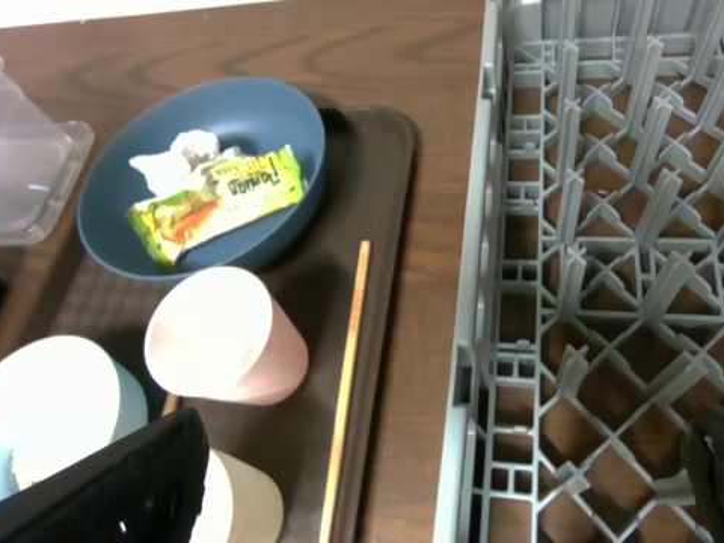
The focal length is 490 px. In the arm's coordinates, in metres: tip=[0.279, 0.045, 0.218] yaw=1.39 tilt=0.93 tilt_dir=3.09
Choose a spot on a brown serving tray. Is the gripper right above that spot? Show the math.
Brown serving tray: at (276, 436)
Going straight down, the gripper lands at: (500, 504)
Offset right in the picture ≈ -0.148 m
Offset up in the picture ≈ 0.041 m
Picture right, in the arm's axes = (cos(yaw), sin(yaw)) = (cos(1.39), sin(1.39)) = (0.180, 0.984)
Picture up, in the arm's axes = (-sin(yaw), cos(yaw)) = (-0.984, 0.180)
Move = offset right × picture right + offset up × picture up = -0.148 × (0.180, 0.984) + 0.041 × (-0.984, 0.180) = (-0.067, -0.138) m
Target = tip + move = (0.279, 0.045) + (-0.067, -0.138) = (0.212, -0.093) m
Length of the move = √((-0.067)² + (-0.138)²) = 0.153 m
Lined up (within 0.02 m)? 0.153 ≥ 0.02, so no
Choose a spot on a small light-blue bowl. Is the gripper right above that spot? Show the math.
Small light-blue bowl: at (258, 113)
Going straight down, the gripper lands at: (500, 504)
Offset right in the picture ≈ -0.194 m
Offset up in the picture ≈ 0.309 m
Picture right, in the arm's axes = (cos(yaw), sin(yaw)) = (cos(1.39), sin(1.39)) = (0.180, 0.984)
Picture up, in the arm's axes = (-sin(yaw), cos(yaw)) = (-0.984, 0.180)
Move = offset right × picture right + offset up × picture up = -0.194 × (0.180, 0.984) + 0.309 × (-0.984, 0.180) = (-0.339, -0.135) m
Target = tip + move = (0.279, 0.045) + (-0.339, -0.135) = (-0.060, -0.090) m
Length of the move = √((-0.339)² + (-0.135)²) = 0.365 m
Lined up (within 0.02 m)? 0.365 ≥ 0.02, so no
